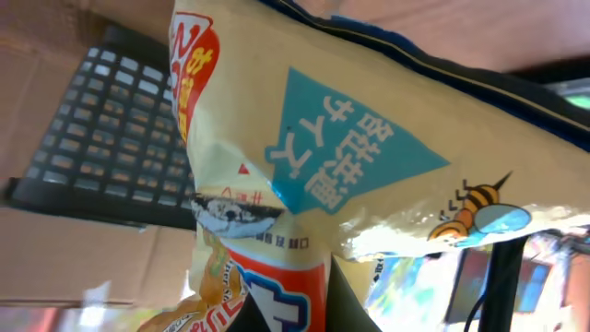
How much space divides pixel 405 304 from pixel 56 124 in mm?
1633

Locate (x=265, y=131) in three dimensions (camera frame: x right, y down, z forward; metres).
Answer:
(-0.007, -0.008, 0.075)

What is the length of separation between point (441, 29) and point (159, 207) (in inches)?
16.50

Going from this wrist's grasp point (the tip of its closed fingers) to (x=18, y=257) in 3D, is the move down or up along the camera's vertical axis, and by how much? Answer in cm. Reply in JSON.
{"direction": "down", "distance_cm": 18.7}

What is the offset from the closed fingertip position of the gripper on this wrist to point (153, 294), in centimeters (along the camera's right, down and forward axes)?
(-40.7, 34.7, 77.7)

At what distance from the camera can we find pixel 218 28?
82 millimetres

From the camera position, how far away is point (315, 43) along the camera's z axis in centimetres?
7.8

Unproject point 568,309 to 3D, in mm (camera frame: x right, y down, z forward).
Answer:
(2618, 1375, 2819)

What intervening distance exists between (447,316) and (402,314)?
23.7cm

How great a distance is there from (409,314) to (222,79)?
1786 mm

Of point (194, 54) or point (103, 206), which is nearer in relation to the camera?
point (194, 54)

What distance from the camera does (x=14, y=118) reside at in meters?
0.68

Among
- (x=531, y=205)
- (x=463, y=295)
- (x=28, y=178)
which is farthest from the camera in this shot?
(x=463, y=295)

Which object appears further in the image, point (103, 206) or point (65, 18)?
point (65, 18)

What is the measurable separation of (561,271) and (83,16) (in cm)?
360.9

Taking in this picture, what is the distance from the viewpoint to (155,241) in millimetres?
866

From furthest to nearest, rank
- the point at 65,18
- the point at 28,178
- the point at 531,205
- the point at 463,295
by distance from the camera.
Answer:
the point at 463,295, the point at 65,18, the point at 28,178, the point at 531,205

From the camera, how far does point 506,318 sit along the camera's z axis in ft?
0.94

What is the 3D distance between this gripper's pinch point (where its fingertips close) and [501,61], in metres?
0.31

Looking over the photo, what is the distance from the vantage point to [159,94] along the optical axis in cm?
45.1

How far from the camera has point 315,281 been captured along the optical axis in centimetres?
6.9

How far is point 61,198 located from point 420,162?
0.44m

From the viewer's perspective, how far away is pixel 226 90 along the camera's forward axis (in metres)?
0.08

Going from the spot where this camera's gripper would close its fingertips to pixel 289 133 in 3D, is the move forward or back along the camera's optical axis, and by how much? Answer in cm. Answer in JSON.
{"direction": "back", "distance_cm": 2.1}

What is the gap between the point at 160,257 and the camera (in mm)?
875

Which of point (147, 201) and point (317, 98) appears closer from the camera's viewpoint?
point (317, 98)

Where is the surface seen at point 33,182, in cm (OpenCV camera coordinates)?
(-32.5, 2.2, 37.3)
